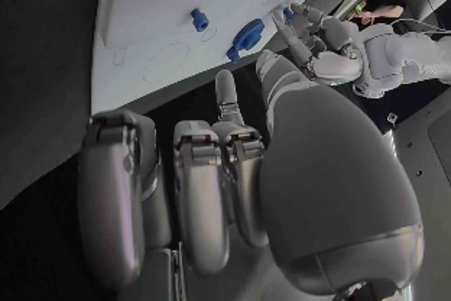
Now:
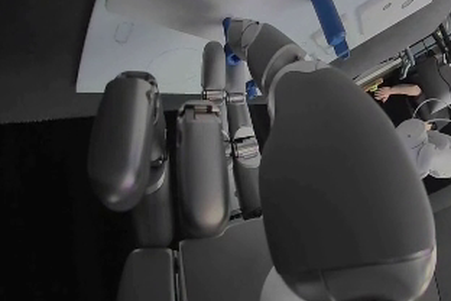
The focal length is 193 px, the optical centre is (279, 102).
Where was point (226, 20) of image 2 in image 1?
[193, 14]
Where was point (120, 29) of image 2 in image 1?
[117, 55]
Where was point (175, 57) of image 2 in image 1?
[163, 55]
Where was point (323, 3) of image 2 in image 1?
out of view
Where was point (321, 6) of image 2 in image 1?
out of view
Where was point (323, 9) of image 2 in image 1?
out of view
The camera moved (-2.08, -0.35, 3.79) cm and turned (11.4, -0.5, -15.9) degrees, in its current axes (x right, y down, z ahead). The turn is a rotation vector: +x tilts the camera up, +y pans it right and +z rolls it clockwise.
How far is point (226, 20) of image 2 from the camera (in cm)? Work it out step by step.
Same point in image 1: (193, 14)
Lens distortion: too large to triangulate
Estimated depth ≈ 12.5 cm
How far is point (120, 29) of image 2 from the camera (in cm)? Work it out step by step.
Same point in image 1: (117, 55)
Lens distortion: too large to triangulate
Estimated depth ≈ 10.1 cm
